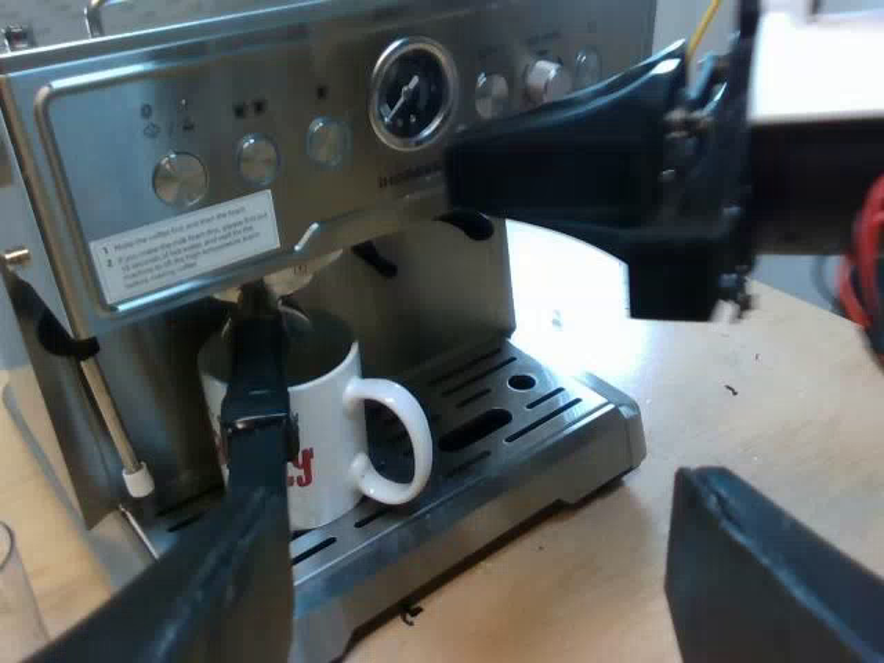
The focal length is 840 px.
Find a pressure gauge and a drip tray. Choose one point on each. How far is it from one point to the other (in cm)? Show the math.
Pressure gauge: at (416, 75), depth: about 34.8 cm
Drip tray: at (529, 438), depth: about 51.1 cm
Gap in the image plane: about 17.8 cm
Depth gap = 51.1 - 34.8 = 16.3 cm
Straight-line distance = sqrt(gap in the image plane^2 + depth gap^2) = sqrt(17.8^2 + 16.3^2) = 24.1 cm
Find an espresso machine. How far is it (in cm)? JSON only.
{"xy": [210, 152], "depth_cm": 30.0}
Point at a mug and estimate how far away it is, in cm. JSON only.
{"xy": [333, 473], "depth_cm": 43.7}
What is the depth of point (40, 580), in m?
0.497
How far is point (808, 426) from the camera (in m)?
0.609
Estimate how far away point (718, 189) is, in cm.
18.8
